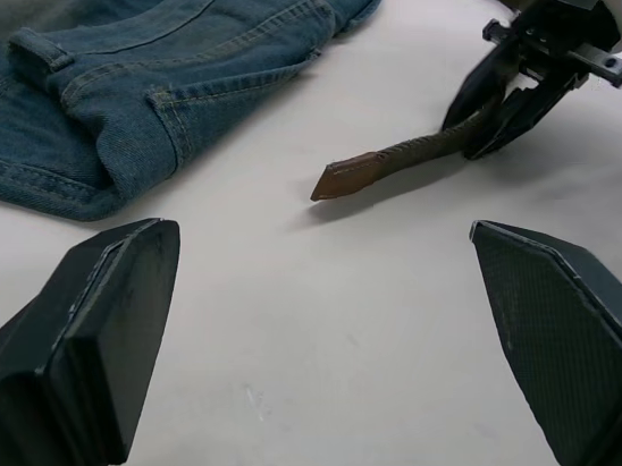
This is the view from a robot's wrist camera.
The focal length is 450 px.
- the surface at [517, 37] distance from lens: 25.0 cm
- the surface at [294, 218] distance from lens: 21.8 cm
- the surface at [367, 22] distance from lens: 35.2 cm
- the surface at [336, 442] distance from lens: 14.7 cm
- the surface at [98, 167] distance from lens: 20.2 cm
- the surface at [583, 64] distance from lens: 23.7 cm
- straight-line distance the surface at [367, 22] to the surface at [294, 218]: 21.7 cm
